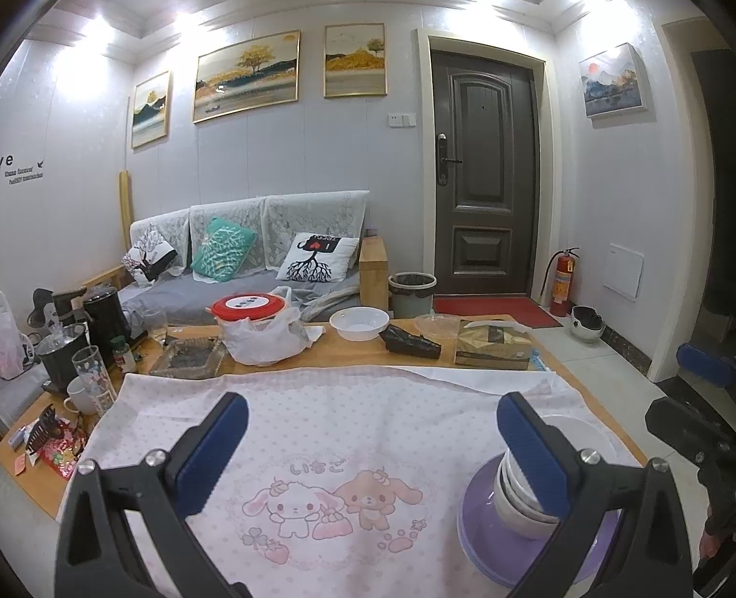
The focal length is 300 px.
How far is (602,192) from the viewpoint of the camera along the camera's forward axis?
136.2 centimetres

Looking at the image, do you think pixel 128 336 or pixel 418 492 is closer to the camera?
pixel 418 492

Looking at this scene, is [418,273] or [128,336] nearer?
[128,336]

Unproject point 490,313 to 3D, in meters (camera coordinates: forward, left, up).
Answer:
(1.928, -0.849, -0.095)

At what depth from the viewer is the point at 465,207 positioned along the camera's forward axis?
79.20 inches

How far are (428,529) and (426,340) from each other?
0.402 metres

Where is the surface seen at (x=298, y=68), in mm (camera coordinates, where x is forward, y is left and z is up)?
(1459, 461, 1518)

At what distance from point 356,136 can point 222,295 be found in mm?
1237

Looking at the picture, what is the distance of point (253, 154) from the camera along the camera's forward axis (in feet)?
5.479

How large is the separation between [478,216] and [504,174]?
15.79 inches

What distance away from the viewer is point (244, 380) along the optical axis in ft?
1.701

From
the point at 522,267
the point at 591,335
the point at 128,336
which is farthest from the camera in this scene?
the point at 522,267

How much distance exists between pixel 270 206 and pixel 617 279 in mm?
2182

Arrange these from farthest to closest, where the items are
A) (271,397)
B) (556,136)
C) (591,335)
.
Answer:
(556,136) > (591,335) > (271,397)

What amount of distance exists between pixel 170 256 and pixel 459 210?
207.5 cm

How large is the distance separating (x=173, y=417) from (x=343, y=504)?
0.341 metres

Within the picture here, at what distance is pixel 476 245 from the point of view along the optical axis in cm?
211.2

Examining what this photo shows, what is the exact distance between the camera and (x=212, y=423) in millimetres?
82

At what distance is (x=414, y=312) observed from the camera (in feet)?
5.347

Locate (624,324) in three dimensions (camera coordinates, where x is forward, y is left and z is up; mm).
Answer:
(1264, -1536, -140)

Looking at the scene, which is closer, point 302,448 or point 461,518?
point 461,518

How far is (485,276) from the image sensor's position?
2182mm

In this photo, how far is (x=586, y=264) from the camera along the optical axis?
5.331ft
